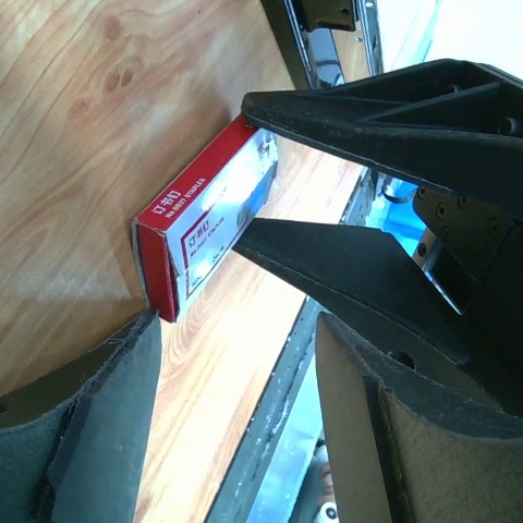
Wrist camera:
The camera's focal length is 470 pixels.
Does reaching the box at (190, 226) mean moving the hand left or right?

Left

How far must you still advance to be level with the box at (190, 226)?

13 mm

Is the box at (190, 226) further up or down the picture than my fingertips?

Up

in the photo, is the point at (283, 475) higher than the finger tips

No

